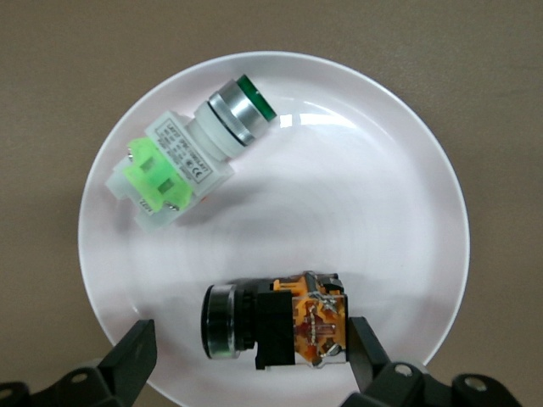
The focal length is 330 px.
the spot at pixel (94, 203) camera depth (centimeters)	16.0
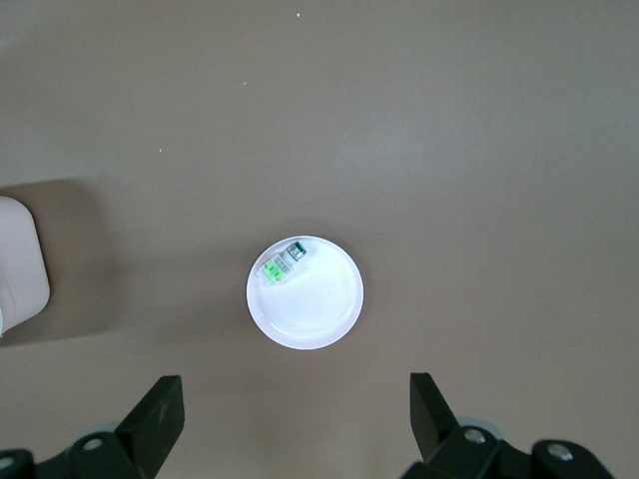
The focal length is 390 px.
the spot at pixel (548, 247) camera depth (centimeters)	61.5
